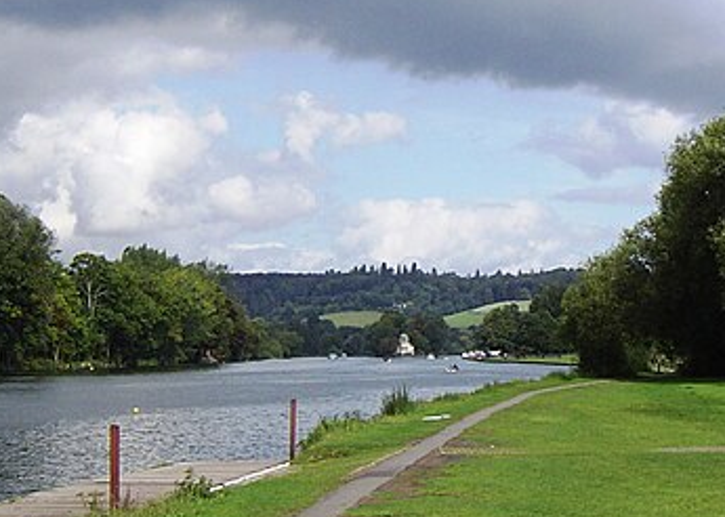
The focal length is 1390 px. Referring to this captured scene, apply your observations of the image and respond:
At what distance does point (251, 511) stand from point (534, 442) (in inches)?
580

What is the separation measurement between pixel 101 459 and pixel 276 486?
64.4ft

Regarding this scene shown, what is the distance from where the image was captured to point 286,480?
95.4 ft

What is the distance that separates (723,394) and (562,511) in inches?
1761

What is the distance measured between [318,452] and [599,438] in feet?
25.6

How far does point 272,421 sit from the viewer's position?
207 feet

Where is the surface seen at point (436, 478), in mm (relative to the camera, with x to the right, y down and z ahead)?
(1400, 4182, 26294)

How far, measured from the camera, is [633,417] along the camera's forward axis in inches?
1876

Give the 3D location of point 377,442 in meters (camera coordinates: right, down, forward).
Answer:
(0.40, 4.99, 37.55)

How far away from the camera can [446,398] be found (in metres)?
66.0

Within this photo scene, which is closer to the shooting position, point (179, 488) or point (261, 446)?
point (179, 488)

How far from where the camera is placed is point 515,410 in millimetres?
49346

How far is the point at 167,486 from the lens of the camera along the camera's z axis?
3333 cm

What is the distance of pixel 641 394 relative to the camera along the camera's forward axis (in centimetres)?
6398

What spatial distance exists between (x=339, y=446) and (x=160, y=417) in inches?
1220

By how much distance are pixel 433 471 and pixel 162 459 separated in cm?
1900

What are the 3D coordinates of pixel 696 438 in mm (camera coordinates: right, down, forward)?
(9060, 4873, 37202)

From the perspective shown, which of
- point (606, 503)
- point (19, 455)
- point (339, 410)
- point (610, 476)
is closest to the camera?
point (606, 503)

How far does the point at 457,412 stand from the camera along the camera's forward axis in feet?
163

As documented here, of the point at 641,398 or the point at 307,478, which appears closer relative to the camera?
the point at 307,478

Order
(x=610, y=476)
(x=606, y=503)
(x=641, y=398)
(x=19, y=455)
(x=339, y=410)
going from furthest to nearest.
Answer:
(x=339, y=410), (x=641, y=398), (x=19, y=455), (x=610, y=476), (x=606, y=503)

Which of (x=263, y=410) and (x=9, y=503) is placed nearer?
(x=9, y=503)

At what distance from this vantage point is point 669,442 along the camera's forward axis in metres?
36.0
